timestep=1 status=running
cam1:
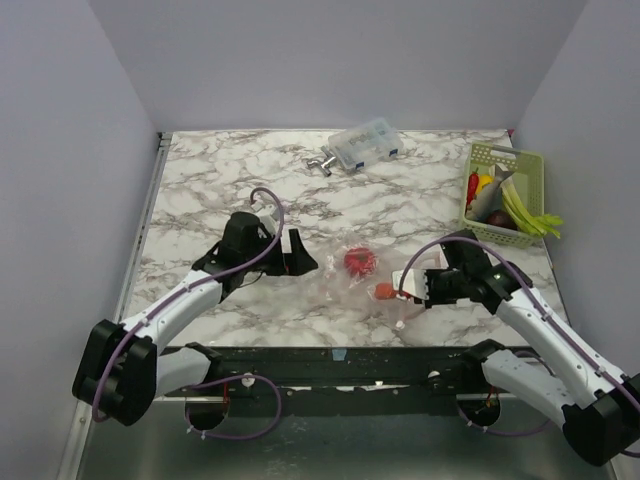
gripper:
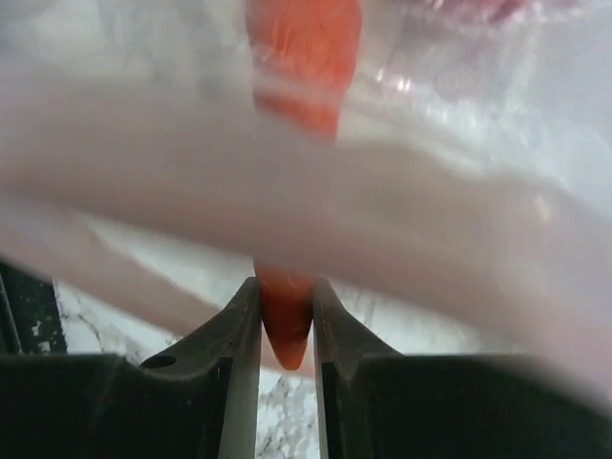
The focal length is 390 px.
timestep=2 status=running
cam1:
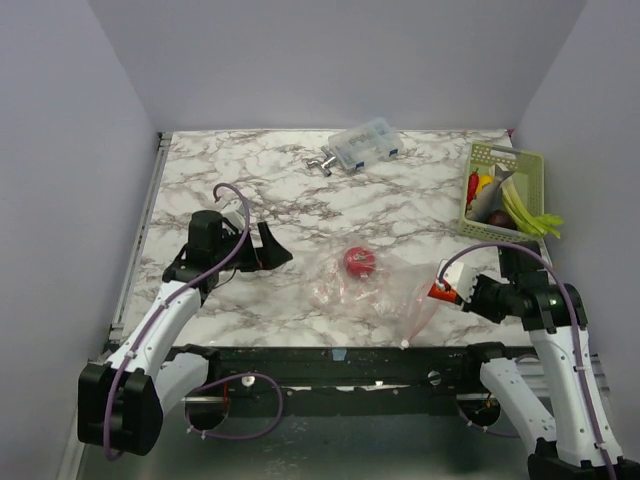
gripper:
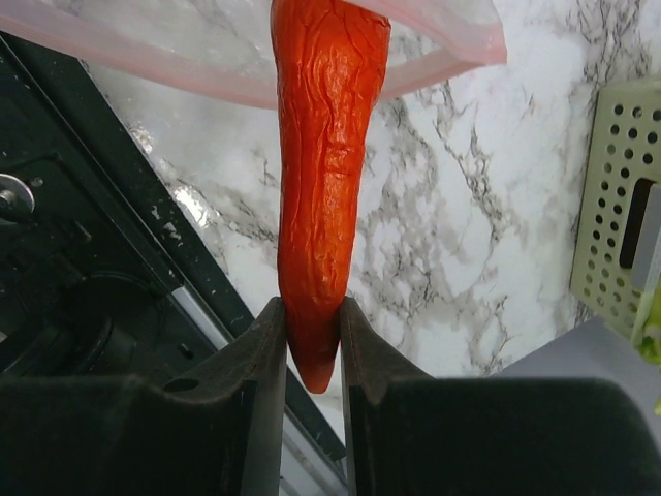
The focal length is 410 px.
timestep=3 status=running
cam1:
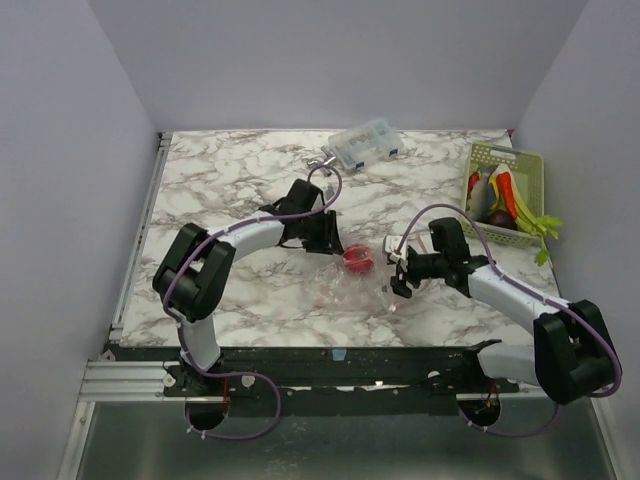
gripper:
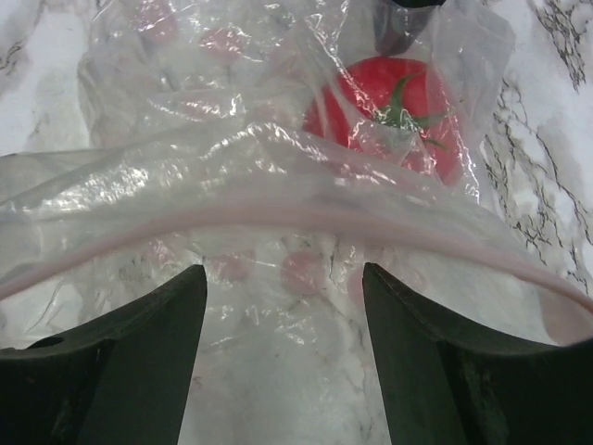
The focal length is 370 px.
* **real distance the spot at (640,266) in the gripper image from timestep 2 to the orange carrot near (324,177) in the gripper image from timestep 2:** 28.3 cm
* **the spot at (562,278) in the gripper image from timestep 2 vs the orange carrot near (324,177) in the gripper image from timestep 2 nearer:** the orange carrot near (324,177) in the gripper image from timestep 2
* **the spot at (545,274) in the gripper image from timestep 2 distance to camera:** 37.6 cm
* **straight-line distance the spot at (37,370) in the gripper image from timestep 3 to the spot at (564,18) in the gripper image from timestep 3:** 34.0 cm
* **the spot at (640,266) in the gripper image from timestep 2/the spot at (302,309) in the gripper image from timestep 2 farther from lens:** the spot at (640,266) in the gripper image from timestep 2
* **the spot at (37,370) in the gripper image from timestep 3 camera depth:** 5.3 cm
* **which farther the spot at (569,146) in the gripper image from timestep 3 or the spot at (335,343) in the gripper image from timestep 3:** the spot at (569,146) in the gripper image from timestep 3
